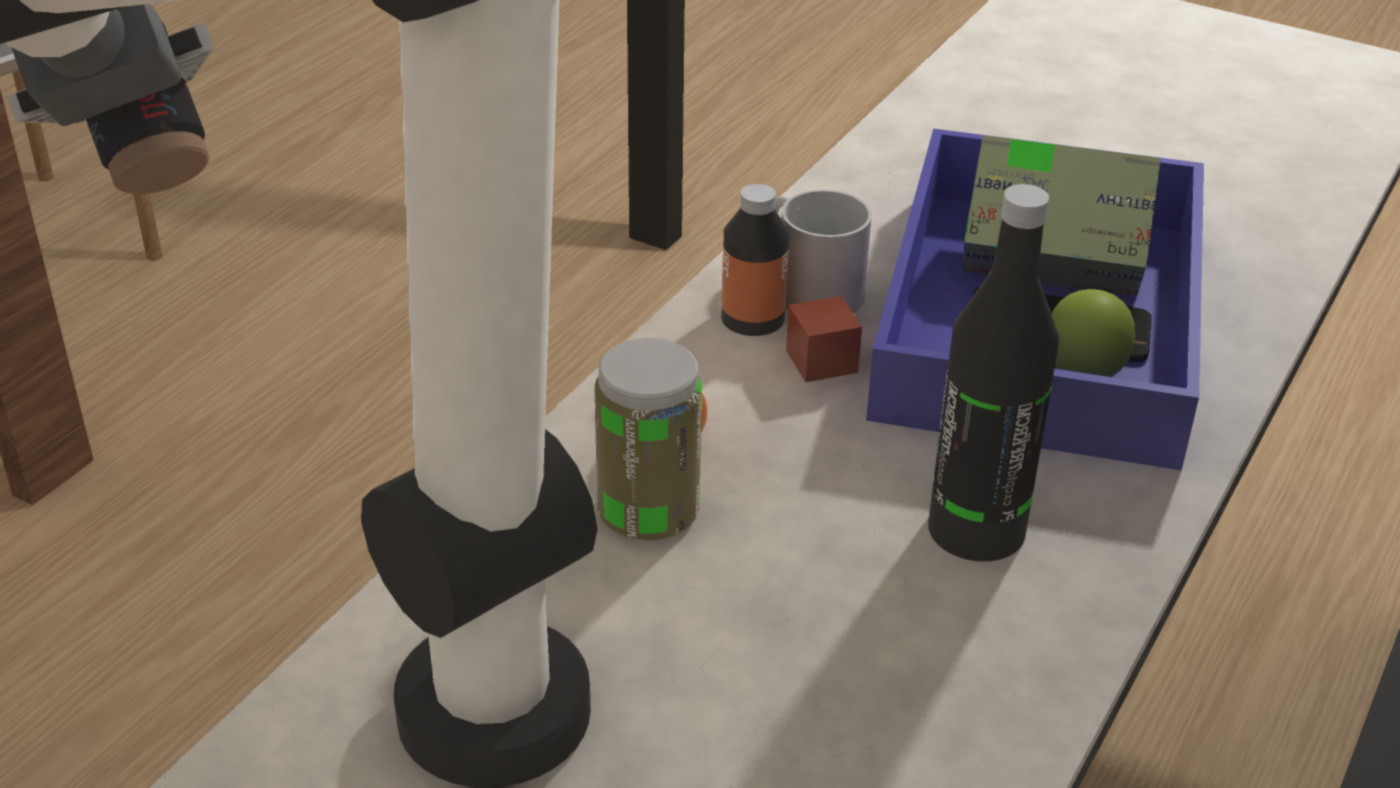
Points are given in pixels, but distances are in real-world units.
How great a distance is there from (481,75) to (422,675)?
497 millimetres

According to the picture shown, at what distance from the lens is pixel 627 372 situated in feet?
4.220

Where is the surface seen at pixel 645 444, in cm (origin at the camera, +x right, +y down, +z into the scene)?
(-4.0, 3.7, 128.8)

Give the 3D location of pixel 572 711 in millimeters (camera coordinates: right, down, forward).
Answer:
(-85, 211, 1166)

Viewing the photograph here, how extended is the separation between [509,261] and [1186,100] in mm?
1226

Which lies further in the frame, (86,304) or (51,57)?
(86,304)

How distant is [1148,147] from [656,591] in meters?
0.848

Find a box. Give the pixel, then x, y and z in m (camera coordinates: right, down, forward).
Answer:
[1079, 211], at (0.345, -0.166, 1.595)

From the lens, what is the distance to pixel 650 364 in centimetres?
129.5

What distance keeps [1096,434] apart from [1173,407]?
67 mm

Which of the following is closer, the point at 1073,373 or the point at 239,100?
the point at 1073,373

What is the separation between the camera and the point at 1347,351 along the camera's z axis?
2957 mm

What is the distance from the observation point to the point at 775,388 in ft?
4.951

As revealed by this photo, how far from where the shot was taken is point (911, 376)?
1438 mm

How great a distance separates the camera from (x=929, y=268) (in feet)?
5.435

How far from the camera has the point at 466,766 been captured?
1142 millimetres

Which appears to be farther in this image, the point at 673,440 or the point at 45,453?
the point at 45,453

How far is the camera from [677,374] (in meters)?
1.285
